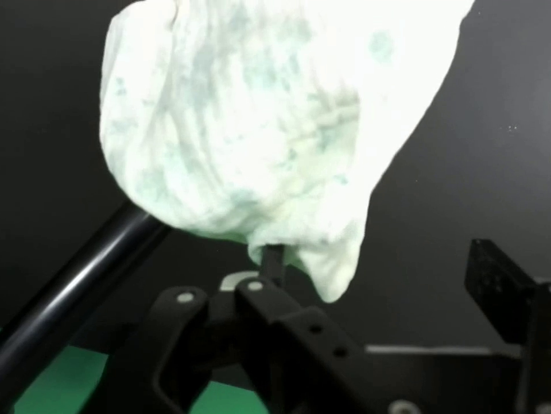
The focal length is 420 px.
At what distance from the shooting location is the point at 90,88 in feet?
0.984

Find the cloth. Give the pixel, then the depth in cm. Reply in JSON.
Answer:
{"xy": [276, 115], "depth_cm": 13.8}

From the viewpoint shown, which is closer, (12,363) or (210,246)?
(12,363)

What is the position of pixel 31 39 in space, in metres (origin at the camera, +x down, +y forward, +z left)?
(-0.108, 0.285, 0.157)

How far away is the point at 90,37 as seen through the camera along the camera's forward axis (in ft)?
0.948

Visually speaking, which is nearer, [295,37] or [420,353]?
[420,353]

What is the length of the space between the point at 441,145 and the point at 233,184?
27.3cm

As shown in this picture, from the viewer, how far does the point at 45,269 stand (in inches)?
13.34

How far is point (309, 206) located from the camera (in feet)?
0.470

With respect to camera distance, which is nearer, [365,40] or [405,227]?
[365,40]

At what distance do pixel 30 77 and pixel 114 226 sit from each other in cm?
19.5

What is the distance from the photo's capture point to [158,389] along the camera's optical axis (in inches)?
3.26

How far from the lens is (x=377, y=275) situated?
1.291ft

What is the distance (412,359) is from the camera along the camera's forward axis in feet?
0.301

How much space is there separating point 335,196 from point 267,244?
30 millimetres

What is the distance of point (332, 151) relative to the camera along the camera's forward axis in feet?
0.462

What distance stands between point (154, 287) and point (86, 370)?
88 millimetres

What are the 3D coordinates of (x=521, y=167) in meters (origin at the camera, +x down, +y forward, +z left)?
(-0.037, 0.378, -0.228)
